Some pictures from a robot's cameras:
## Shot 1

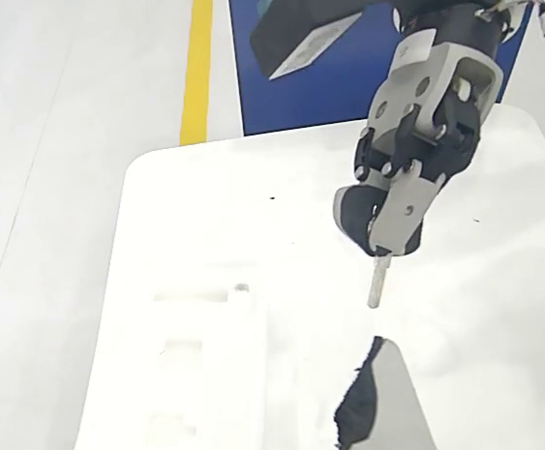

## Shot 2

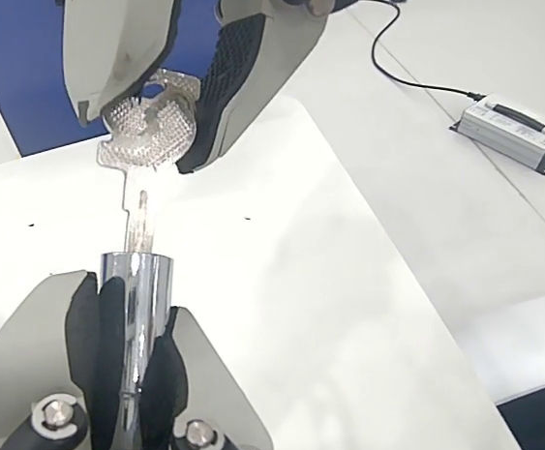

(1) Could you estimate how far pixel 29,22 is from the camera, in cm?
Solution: That's 57.4 cm.
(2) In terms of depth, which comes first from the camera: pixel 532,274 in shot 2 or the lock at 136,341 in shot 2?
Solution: Going with the lock at 136,341 in shot 2.
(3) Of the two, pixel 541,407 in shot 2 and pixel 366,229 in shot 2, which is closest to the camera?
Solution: I'd say pixel 366,229 in shot 2.
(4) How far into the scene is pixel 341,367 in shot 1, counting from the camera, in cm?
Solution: Somewhere near 54.0 cm.
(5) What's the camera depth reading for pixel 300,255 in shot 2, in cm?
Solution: 48.2 cm from the camera.
